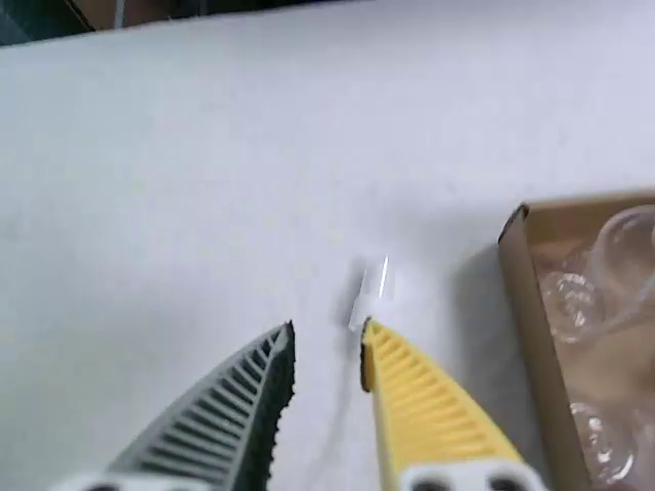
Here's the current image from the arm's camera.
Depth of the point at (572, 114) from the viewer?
29.8 centimetres
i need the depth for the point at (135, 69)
36.6 centimetres
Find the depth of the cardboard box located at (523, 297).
23.6 centimetres
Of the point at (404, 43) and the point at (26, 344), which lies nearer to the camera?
the point at (26, 344)
